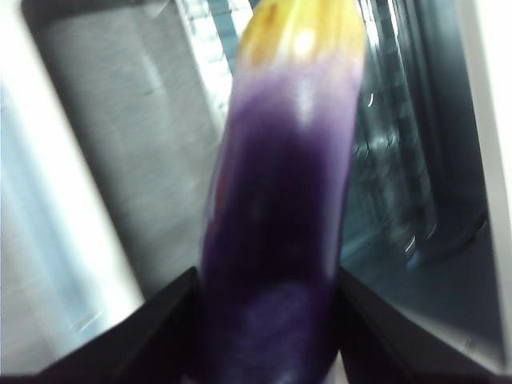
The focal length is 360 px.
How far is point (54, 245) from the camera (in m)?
0.230
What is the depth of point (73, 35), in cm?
22.7
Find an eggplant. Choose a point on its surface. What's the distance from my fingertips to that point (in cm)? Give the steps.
Where the fingertips would meet: pixel (265, 277), depth ≈ 12.3 cm
Eggplant: pixel (269, 267), depth ≈ 8.7 cm
Ahead = object depth − fingertip depth = 8.7 − 12.3 = -3.6 cm
Right of the fingertips ≈ 0.1 cm
Down from the fingertips ≈ -1.1 cm
Total distance = √(ahead² + right² + down²) = √((-3.6)² + 0.1² + (-1.1)²) = 3.8 cm
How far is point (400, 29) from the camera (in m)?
0.353
